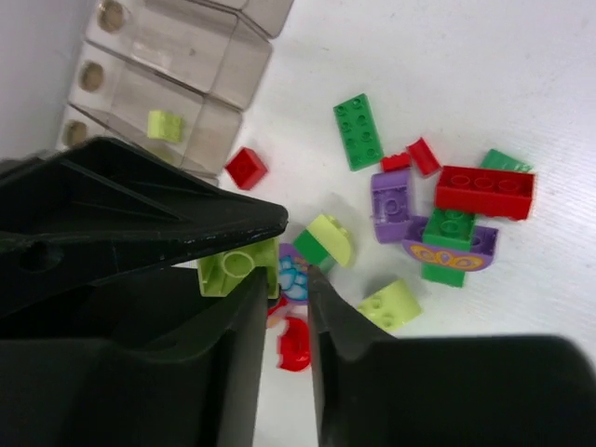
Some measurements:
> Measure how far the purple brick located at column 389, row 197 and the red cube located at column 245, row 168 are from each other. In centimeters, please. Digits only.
15.1
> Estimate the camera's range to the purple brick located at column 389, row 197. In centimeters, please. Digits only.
30.6
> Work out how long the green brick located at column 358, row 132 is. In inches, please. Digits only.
2.5
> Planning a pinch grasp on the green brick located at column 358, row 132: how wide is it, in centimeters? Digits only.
3.1
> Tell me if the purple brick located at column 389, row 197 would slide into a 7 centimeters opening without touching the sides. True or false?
true
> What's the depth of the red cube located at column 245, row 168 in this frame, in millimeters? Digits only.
375
